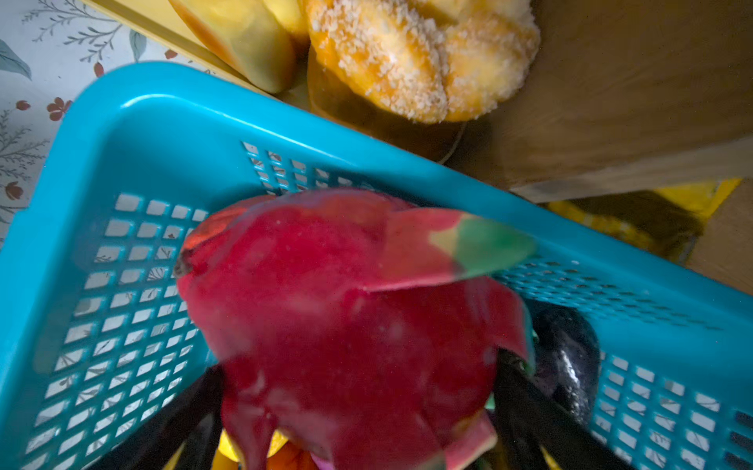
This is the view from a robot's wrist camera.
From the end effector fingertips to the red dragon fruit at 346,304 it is 43mm.
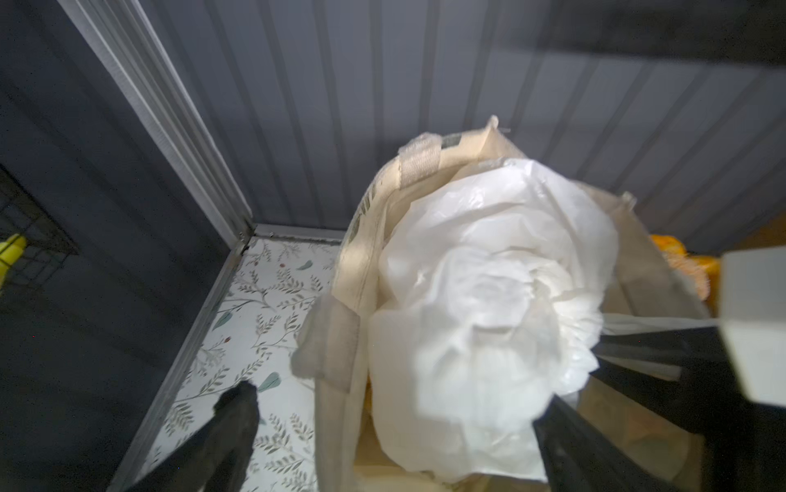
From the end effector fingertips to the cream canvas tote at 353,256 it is 87mm.
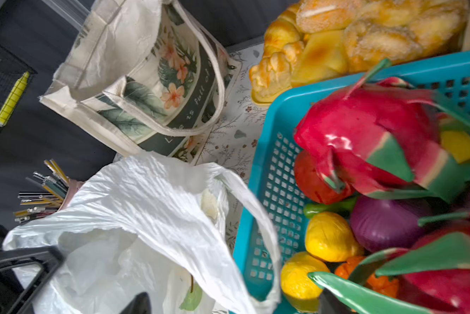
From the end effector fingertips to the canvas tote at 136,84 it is 308mm.
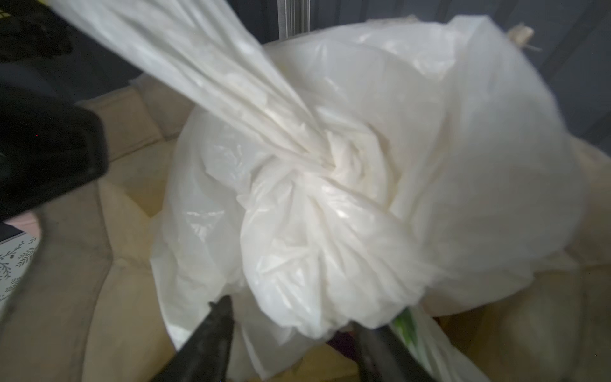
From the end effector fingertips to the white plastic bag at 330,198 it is 55mm.
